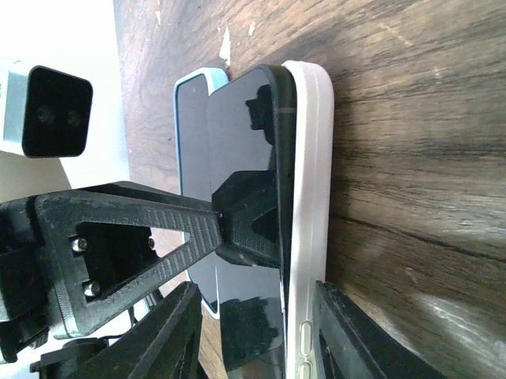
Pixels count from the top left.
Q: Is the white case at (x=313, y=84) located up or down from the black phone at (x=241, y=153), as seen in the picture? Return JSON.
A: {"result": "up"}
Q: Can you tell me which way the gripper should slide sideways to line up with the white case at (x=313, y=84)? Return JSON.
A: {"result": "right"}
